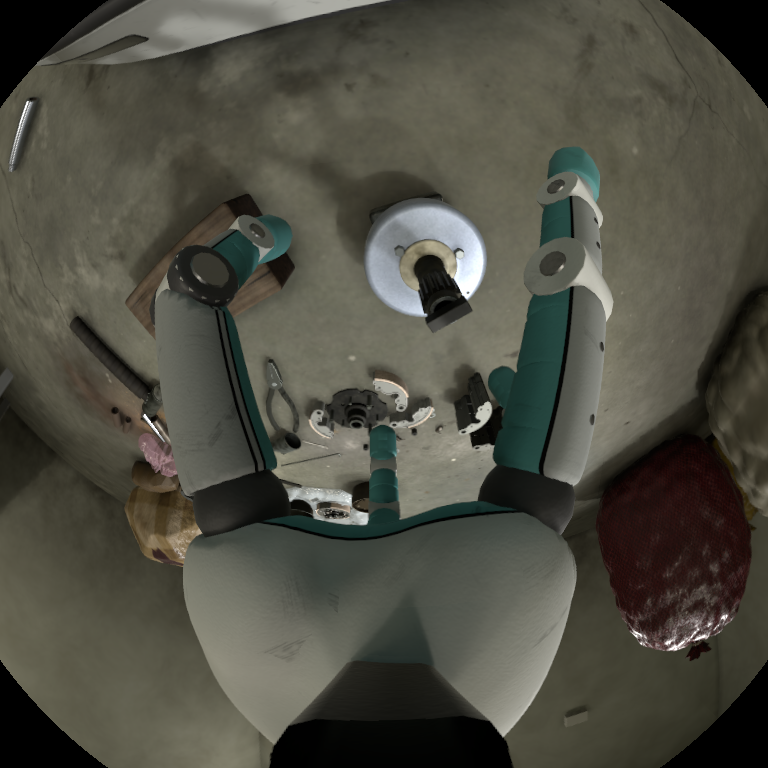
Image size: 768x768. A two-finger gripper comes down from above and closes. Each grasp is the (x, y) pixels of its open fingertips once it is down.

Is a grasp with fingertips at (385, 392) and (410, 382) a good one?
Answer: Yes

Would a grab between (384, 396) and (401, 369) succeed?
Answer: Yes

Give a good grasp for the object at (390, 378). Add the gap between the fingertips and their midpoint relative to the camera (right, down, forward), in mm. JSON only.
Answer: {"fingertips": [[365, 382], [415, 387]], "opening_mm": 74, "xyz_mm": [10, 2, 421]}

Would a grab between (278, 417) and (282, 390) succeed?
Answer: No

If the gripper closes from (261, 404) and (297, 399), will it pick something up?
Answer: Yes

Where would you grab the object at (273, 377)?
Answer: [[256, 399], [306, 401]]

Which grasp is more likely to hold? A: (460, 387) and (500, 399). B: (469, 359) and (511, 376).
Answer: A

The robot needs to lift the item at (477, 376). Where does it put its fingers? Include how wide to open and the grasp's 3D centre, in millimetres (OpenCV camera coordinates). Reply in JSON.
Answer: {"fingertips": [[452, 420], [493, 388]], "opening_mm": 87, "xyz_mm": [135, 32, 418]}

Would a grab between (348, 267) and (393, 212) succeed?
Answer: No

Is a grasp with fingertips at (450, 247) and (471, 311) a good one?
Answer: Yes

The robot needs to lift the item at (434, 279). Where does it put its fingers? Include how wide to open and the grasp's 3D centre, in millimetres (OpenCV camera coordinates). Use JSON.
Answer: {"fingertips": [[389, 311], [489, 273]], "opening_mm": 76, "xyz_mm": [38, -64, 189]}

